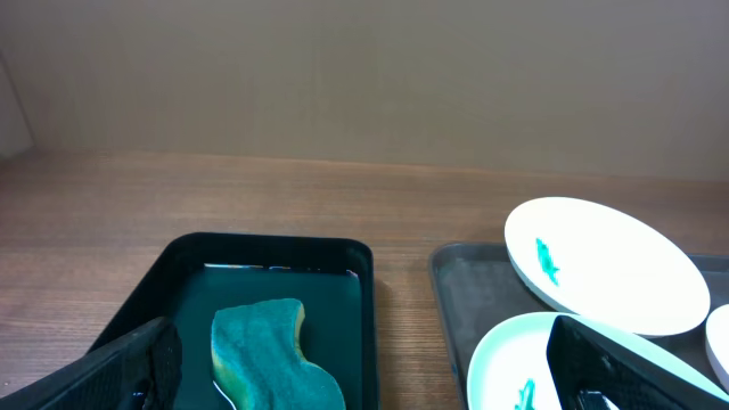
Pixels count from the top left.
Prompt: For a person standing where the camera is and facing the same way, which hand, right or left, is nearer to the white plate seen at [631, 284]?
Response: right

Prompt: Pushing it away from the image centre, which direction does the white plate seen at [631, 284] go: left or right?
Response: right

